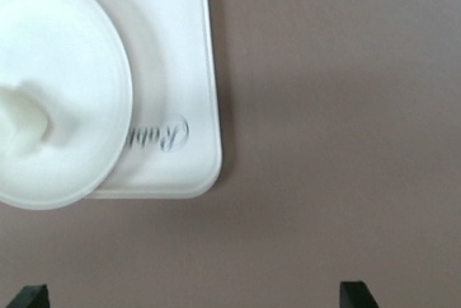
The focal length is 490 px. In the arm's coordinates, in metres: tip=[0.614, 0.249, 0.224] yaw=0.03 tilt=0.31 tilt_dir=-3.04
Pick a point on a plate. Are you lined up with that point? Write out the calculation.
Plate: at (59, 46)
Going straight down, the gripper lands at: (300, 151)
Gap right in the picture ≈ -0.208 m
Gap up in the picture ≈ 0.081 m
Picture right, in the arm's axes = (cos(yaw), sin(yaw)) = (cos(0.03), sin(0.03)) = (1.000, 0.030)
Picture up, in the arm's axes = (-sin(yaw), cos(yaw)) = (-0.030, 1.000)
Move = gap right * picture right + gap up * picture up = -0.208 * (1.000, 0.030) + 0.081 * (-0.030, 1.000) = (-0.210, 0.075) m
New position = tip + move = (0.614, 0.249) + (-0.210, 0.075) = (0.404, 0.324) m
Distance to move = sqrt((-0.210)^2 + 0.075^2) = 0.223 m
Lined up (within 0.02 m)? 0.223 >= 0.02, so no
